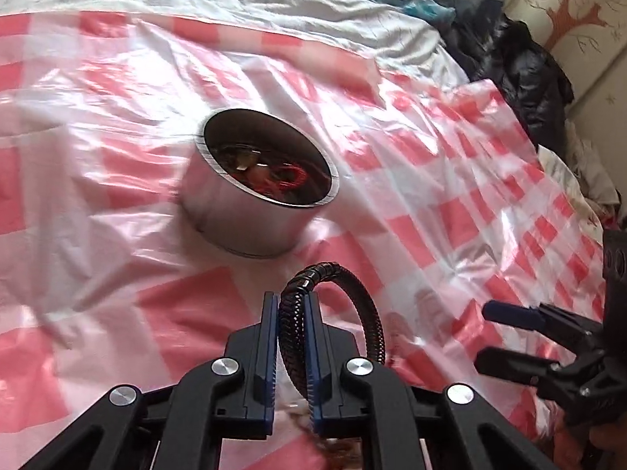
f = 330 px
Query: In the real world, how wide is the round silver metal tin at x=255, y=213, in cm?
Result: I'd put it at 8.0 centimetres.
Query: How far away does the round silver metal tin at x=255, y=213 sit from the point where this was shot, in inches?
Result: Its depth is about 7.2 inches.
